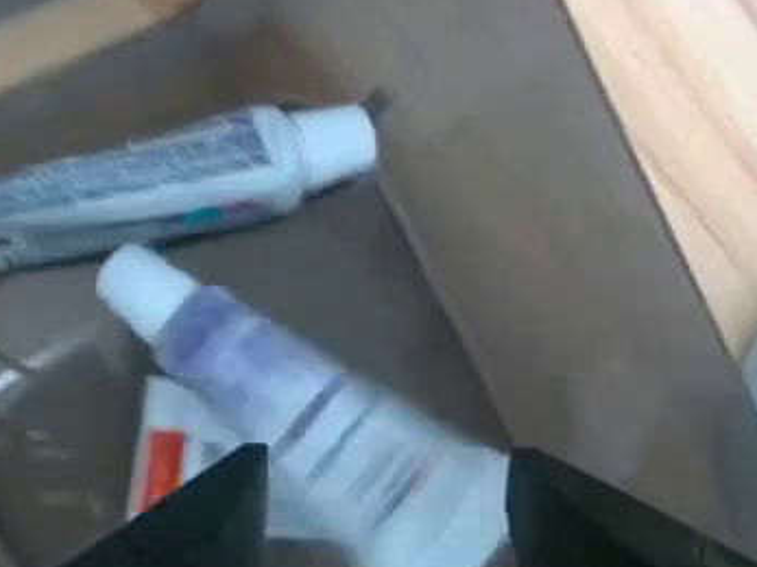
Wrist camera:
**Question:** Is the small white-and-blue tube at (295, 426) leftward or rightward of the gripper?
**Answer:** left

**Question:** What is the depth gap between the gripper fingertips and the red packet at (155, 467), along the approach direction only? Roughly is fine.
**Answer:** 4 centimeters

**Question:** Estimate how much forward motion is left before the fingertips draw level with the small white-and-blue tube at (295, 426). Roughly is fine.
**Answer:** 4 centimeters

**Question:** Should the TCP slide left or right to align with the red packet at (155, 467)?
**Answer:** left

